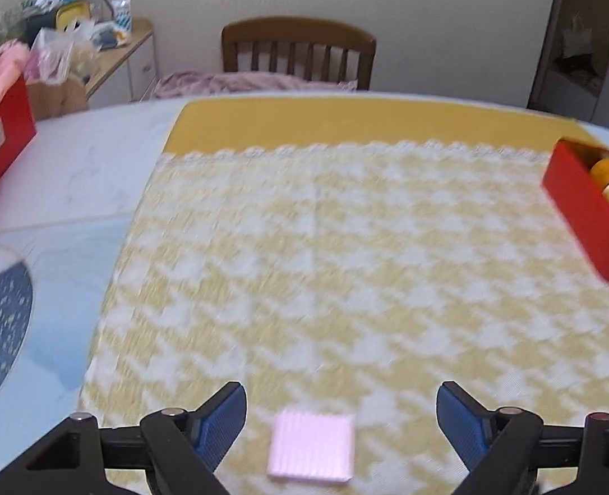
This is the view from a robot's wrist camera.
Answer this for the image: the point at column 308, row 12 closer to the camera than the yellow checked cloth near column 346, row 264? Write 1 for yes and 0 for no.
0

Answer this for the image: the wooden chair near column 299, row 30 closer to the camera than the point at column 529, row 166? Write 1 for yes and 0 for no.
0

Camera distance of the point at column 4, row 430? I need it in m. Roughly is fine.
roughly 0.21 metres

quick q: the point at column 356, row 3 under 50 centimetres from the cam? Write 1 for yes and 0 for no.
0

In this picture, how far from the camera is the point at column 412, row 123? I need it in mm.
roughly 544 millimetres

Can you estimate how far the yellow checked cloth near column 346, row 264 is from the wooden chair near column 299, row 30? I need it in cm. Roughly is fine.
roughly 98 centimetres

